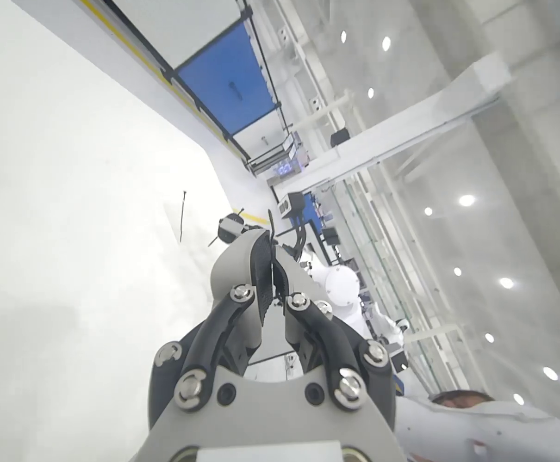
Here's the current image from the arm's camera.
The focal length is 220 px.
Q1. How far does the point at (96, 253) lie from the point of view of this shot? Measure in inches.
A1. Roughly 9.5 inches.

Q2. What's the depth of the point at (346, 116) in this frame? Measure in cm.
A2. I'd say 502.0 centimetres.

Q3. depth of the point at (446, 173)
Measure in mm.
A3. I'd say 3439 millimetres.

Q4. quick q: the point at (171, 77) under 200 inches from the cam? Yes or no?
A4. yes

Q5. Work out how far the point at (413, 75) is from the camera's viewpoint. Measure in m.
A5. I'd estimate 3.272 metres.

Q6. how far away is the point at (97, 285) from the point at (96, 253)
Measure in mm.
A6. I'd say 41 millimetres.

